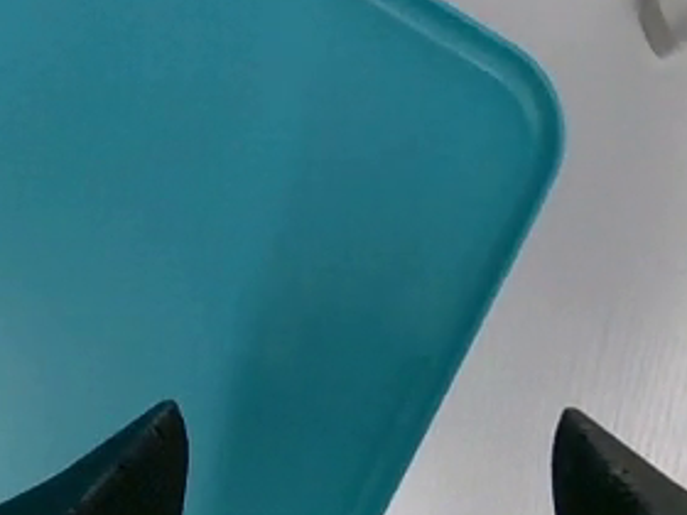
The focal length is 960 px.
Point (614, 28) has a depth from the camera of 35.5 centimetres.
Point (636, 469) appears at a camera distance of 11.7 centimetres.
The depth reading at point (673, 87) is 35.1 centimetres.
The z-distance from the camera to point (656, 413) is 34.3 centimetres.
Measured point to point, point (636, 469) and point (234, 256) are 12.0 centimetres apart.
